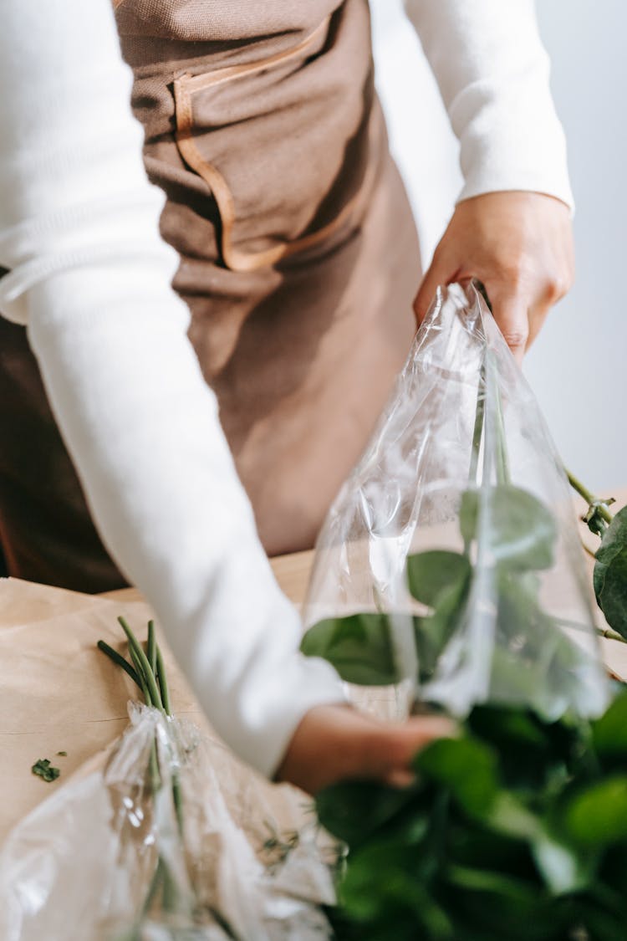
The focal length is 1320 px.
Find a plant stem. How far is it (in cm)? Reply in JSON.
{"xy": [500, 432], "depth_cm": 97.5}
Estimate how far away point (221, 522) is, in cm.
84.8
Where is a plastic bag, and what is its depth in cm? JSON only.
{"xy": [456, 540], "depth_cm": 88.9}
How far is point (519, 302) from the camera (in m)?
1.270
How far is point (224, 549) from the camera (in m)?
0.840
